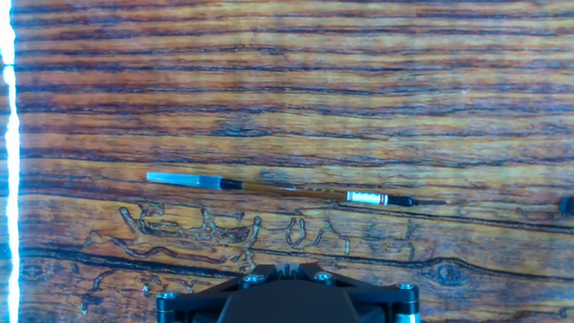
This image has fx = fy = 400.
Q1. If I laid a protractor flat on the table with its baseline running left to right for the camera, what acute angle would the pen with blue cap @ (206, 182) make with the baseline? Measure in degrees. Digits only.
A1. 6

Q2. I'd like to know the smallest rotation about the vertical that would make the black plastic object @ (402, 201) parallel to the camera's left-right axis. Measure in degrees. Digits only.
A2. 0

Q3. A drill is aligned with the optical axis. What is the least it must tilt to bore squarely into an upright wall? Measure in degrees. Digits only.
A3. 84

